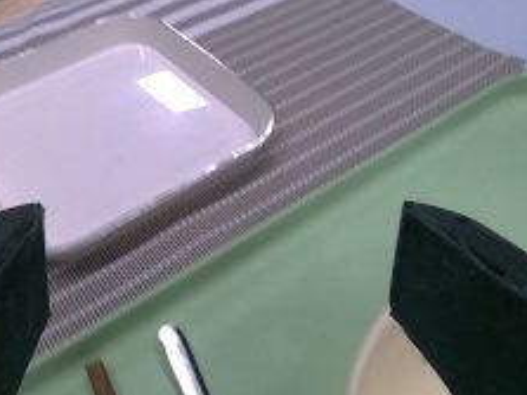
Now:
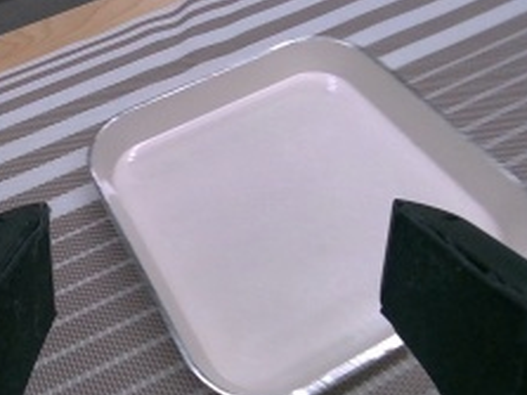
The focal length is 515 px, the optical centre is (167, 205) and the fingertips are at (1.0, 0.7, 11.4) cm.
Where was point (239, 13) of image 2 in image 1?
[75, 8]
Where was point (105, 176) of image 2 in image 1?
out of view
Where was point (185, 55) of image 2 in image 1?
[27, 40]
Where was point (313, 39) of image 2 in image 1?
[127, 17]
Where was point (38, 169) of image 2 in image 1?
out of view
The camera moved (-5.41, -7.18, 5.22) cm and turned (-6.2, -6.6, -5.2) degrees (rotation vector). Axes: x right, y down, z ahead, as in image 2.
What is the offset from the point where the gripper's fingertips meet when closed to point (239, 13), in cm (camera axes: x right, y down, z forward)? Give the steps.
Match in image 1: (75, 8)
Lens distortion: small
Without the rotation = (75, 8) rotated by (6.2, 6.6, 5.2) degrees = (154, -61)
Shift in x = 154 - 239 = -85 px
Pixels from centre = 154 - 167 = -13 px
Depth = (focal length · move right - pixels from centre · move ahead) / shift = (515 · (-5.41) - (-13) · 5.22) / (-85) = (-2786.15 - (-67.86)) / (-85) = -2718.29 / (-85) = 32.0 cm
Right of the camera = (x - centre x) · depth / focal length = (239 - 167) · 32.0 / 515 = 4.5 cm
Down from the camera = (y - centre y) · depth / focal length = (13 - 205) · 32.0 / 515 = -11.9 cm
Offset = (right, down, depth) - fingertips = (4.5, -11.9, 32.0) - (1.0, 0.7, 11.4) = (3.5, -12.6, 20.6) cm
Would closing now pinch that exact spot? no
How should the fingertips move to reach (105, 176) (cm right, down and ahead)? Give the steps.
Match in image 1: out of view, so can't triangulate
Estimated depth ≈ 24.4 cm
Right of the camera = (x - centre x) · depth / focal length = (105 - 167) · 24.4 / 515 = -2.9 cm
Down from the camera = (y - centre y) · depth / focal length = (176 - 205) · 24.4 / 515 = -1.4 cm
Offset = (right, down, depth) - fingertips = (-2.9, -1.4, 24.4) - (1.0, 0.7, 11.4) = (-3.9, -2.1, 13.0) cm
Would closing now pinch that exact spot? no
